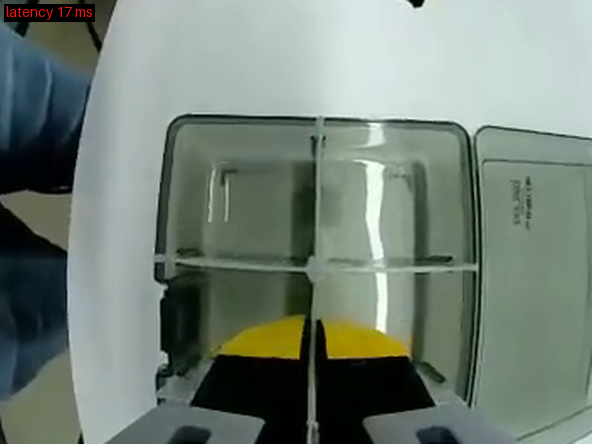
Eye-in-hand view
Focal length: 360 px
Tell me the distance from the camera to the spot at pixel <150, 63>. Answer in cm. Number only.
18.0
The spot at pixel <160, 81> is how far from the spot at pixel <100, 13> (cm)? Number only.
124.6
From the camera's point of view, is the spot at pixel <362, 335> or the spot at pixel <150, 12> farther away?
spot at pixel <150, 12>
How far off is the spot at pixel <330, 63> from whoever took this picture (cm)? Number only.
17.5
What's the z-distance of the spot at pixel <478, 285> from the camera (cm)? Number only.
11.9
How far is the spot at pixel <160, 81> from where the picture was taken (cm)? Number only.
17.8
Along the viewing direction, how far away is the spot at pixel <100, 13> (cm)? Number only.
100.0
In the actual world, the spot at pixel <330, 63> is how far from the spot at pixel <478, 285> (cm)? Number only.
13.3
